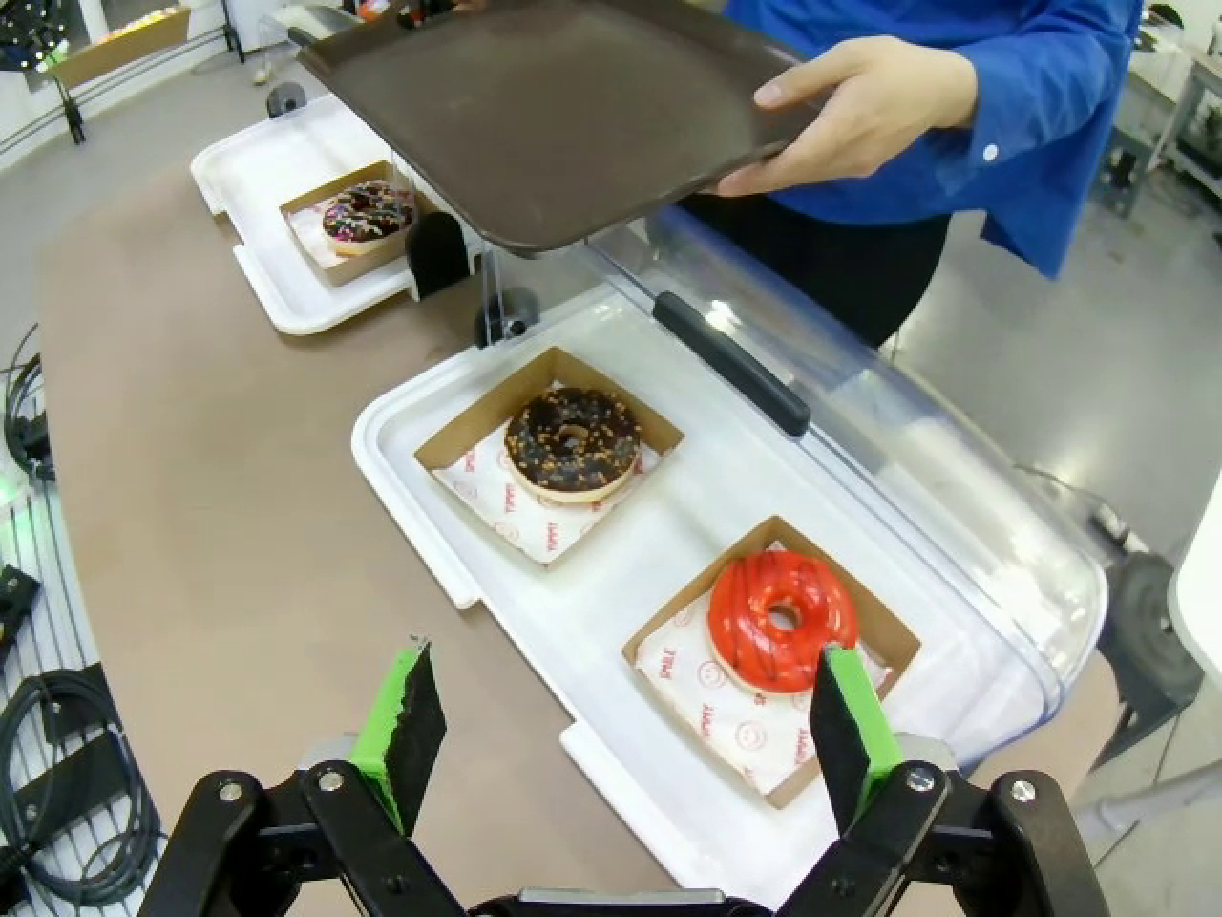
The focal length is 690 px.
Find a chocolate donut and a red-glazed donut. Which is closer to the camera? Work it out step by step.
Chocolate donut: at (575, 440), depth: about 47.7 cm
Red-glazed donut: at (774, 658), depth: about 38.6 cm
Comparison: 38.6 < 47.7
Closer to the camera: red-glazed donut
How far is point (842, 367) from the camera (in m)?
0.319
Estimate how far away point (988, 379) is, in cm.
180.8
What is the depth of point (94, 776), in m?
0.454
